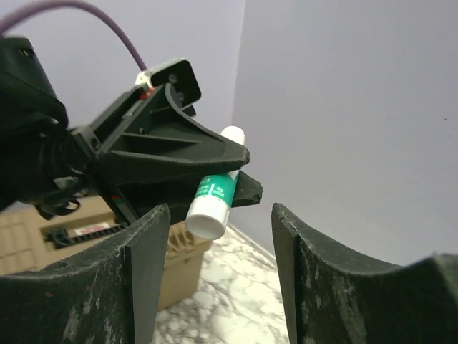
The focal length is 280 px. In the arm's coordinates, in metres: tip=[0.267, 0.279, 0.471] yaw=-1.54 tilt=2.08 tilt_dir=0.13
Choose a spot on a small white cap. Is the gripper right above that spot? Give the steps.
Small white cap: pixel (207, 216)
Where the gripper would land: (220, 210)
Offset right in the picture ≈ -0.006 m
Offset up in the picture ≈ -0.019 m
Picture right, in the arm's axes = (cos(yaw), sin(yaw)) = (cos(-1.54), sin(-1.54)) = (0.031, -1.000)
Picture up, in the arm's axes = (-sin(yaw), cos(yaw)) = (1.000, 0.031)
Move = offset right · picture right + offset up · picture up = -0.006 · (0.031, -1.000) + (-0.019) · (1.000, 0.031) = (-0.019, 0.005) m
Target = tip + move = (0.267, 0.279) + (-0.019, 0.005) = (0.248, 0.284) m
Length of the move = √((-0.019)² + 0.005²) = 0.01965 m
Lined up (within 0.02 m)? 0.01965 < 0.02, so yes
